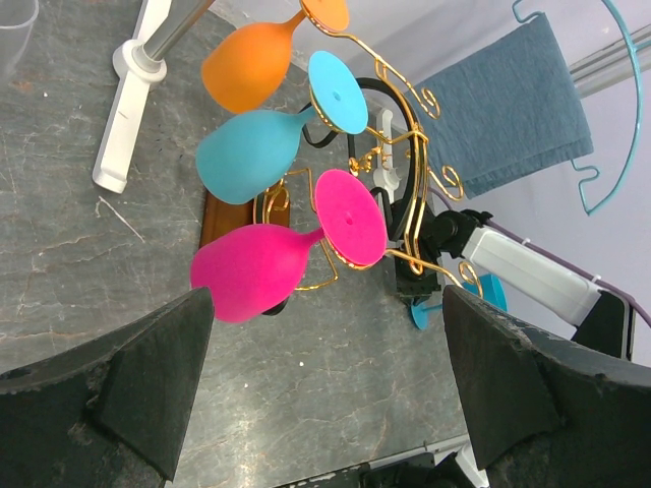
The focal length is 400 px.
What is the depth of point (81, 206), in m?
0.422
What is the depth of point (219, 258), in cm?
34.0
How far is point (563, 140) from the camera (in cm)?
58.3
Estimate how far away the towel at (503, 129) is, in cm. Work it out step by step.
True size ≈ 20.7 cm
Opposite edges: (475, 53), (521, 177)
Apparent size = √((521 − 475)² + (177 − 53)²) = 132 px
Distance = focal length × true size ÷ apparent size = 400 × 20.7 ÷ 132 = 62.7 cm
